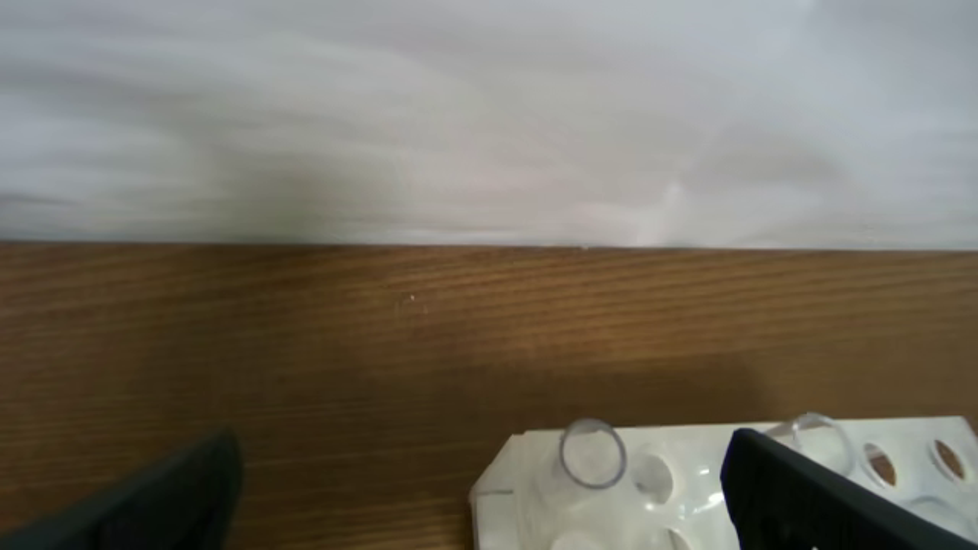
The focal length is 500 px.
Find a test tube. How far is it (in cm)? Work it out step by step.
Location: (813, 434)
Endpoints: (788, 421), (854, 457)
Apparent size = sqrt((854 - 788)^2 + (457 - 421)^2) = 75 px
True size: about 2.5 cm
Depth = focal length * true size / apparent size = 500 * 2.5 / 75 = 16.7 cm
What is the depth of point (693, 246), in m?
0.340
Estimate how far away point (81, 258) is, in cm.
26.6
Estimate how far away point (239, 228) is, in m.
0.279
